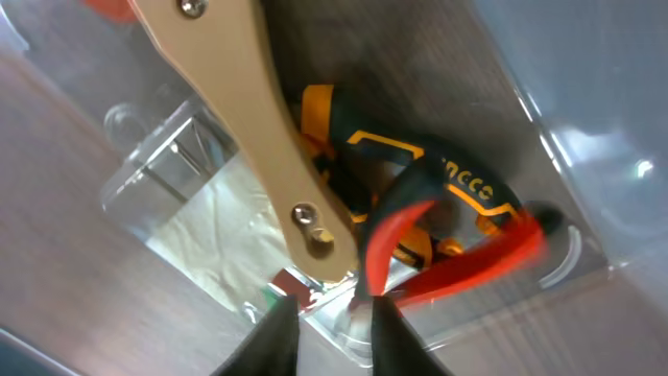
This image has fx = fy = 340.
[request] How far away along the pointing direction is the wooden handle at (x=214, y=45) from the gripper fingertips (mm)?
[reply] Approx. 37 mm.
[request] For alignment with the wooden handle at (x=214, y=45), is a rightward move of the end effector required?
[reply] No.
[request] For pointing straight at the wooden handle at (x=214, y=45), is the needed shift up or down in the camera frame?
[reply] Up.
